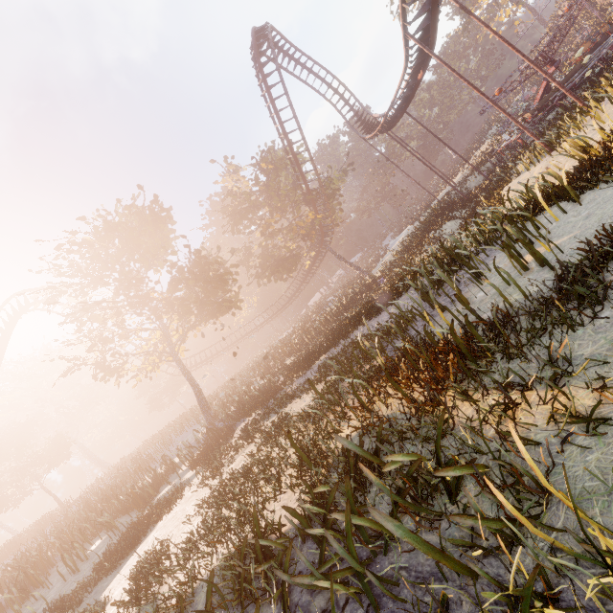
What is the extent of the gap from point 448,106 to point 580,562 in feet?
330

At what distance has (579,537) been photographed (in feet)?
6.10

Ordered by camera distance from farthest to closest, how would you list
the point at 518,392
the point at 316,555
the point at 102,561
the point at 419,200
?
the point at 419,200
the point at 102,561
the point at 316,555
the point at 518,392

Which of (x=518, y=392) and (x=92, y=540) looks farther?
(x=92, y=540)

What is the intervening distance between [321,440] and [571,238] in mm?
6050

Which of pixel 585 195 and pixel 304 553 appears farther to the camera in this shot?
pixel 585 195

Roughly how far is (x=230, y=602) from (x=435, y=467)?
349 centimetres

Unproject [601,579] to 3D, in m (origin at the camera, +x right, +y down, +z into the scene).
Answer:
(1.65, 1.53, 1.72)

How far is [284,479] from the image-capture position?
6191mm

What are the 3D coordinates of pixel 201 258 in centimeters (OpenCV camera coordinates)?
(-592, -273, 1730)

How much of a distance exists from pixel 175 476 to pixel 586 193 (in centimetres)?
1849

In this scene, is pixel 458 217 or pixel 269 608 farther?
pixel 458 217

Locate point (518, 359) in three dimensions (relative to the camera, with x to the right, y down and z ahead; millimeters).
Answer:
(2761, 692, 3988)

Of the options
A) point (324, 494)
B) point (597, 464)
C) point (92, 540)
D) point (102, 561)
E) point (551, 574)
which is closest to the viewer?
point (551, 574)

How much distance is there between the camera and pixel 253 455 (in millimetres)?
9289

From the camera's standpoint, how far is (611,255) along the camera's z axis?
4105mm

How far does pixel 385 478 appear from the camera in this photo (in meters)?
3.89

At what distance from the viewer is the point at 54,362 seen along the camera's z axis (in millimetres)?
45094

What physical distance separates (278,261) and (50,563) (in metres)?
26.7

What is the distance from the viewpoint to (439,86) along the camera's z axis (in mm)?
70000

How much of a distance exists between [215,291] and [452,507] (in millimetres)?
17667

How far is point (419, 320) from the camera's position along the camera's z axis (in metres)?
8.61

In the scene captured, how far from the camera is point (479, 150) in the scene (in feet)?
128
